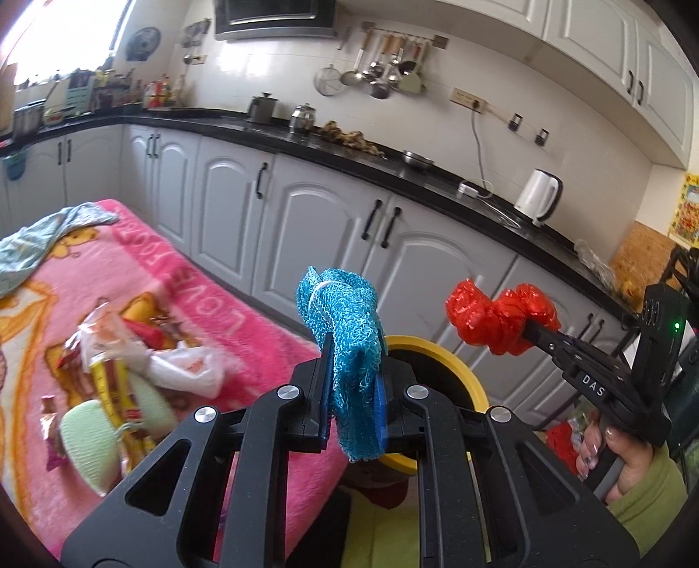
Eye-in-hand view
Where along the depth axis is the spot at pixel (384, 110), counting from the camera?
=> Around 1.093 m
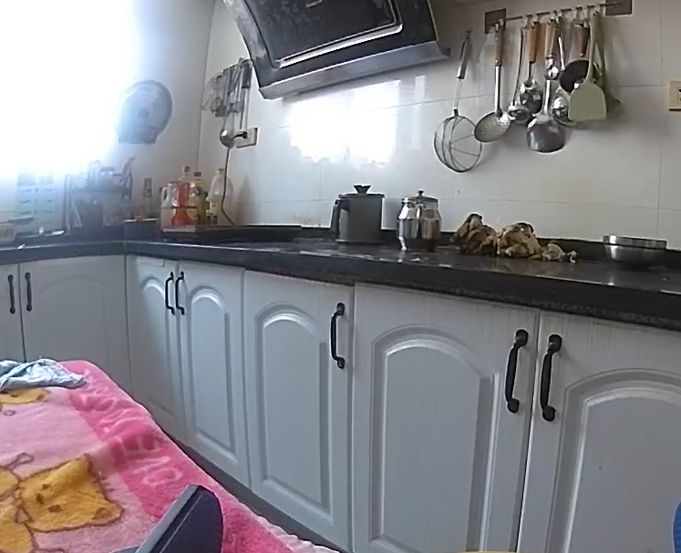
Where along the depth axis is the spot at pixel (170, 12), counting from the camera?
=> Around 2.536 m
